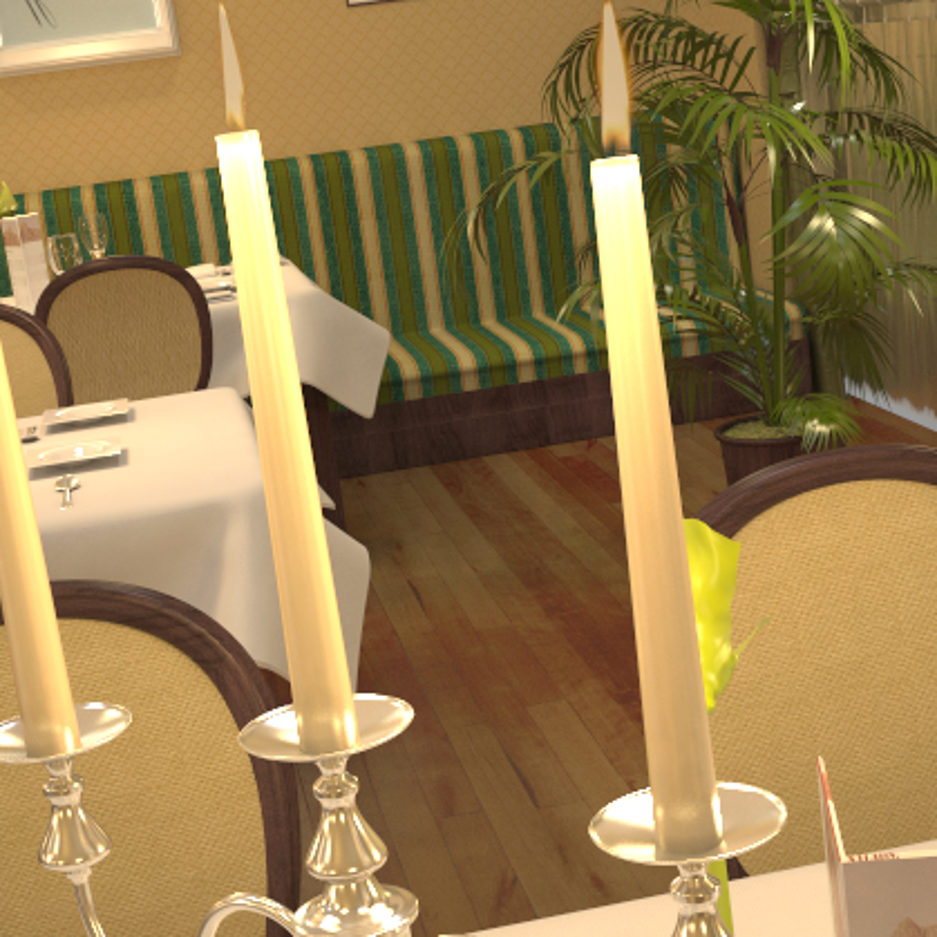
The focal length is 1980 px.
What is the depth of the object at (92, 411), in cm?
374.1
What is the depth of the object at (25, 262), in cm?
566.0
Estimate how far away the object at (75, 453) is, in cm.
334.4
